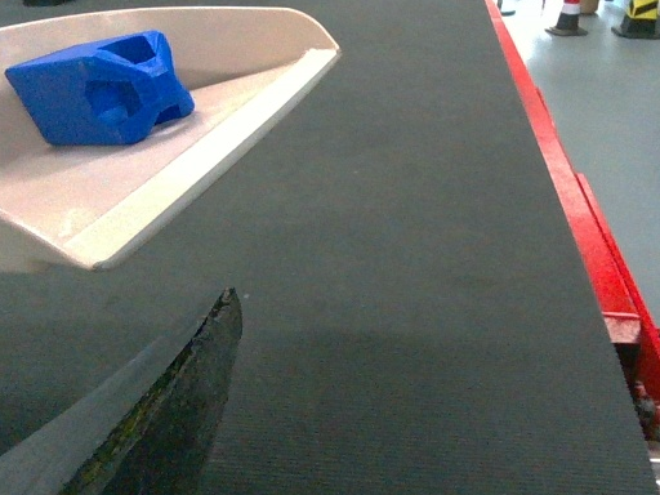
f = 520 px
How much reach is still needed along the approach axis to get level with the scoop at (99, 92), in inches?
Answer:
roughly 7.0 in
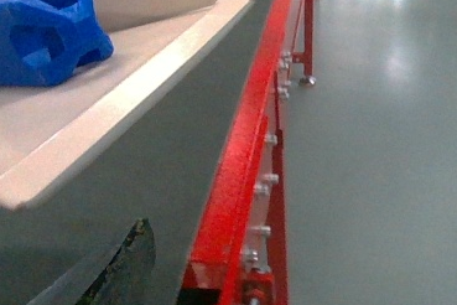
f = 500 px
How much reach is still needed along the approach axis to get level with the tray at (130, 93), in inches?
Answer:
roughly 4.7 in
